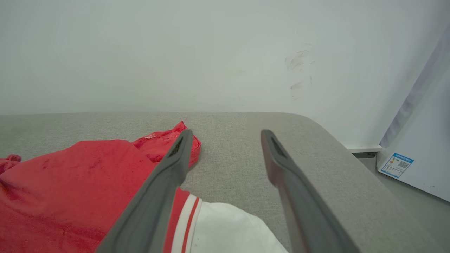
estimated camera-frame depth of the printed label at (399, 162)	67.5cm
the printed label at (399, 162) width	9.9cm
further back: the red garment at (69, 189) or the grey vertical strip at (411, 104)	The grey vertical strip
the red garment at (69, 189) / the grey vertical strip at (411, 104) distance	108.7cm
